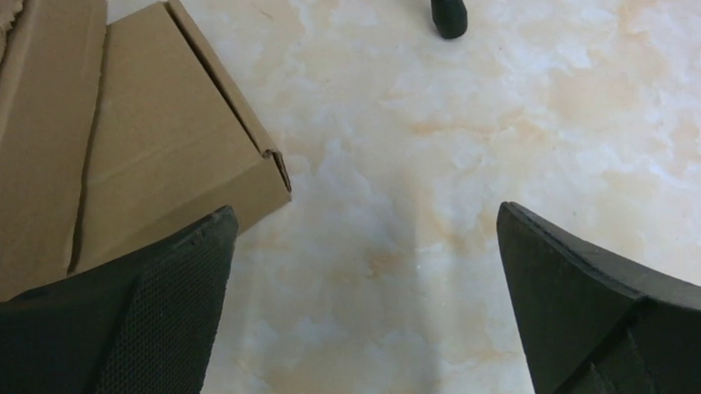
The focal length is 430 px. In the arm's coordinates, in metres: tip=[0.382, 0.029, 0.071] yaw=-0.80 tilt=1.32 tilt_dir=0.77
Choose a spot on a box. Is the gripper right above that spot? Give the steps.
Box: at (20, 41)
Where the gripper would land: (366, 252)
Gap right in the picture: about -0.118 m
Gap up in the picture: about 0.051 m
Picture right, in the arm's axes = (cos(yaw), sin(yaw)) = (cos(-0.80), sin(-0.80)) = (0.697, -0.717)
Picture up, in the arm's axes = (-sin(yaw), cos(yaw)) = (0.717, 0.697)
Move = gap right * picture right + gap up * picture up = -0.118 * (0.697, -0.717) + 0.051 * (0.717, 0.697) = (-0.046, 0.120) m
New position = tip + move = (0.382, 0.029) + (-0.046, 0.120) = (0.336, 0.149) m
Length of the move = sqrt((-0.046)^2 + 0.120^2) = 0.129 m
Lined up (within 0.02 m)? 0.129 >= 0.02, so no
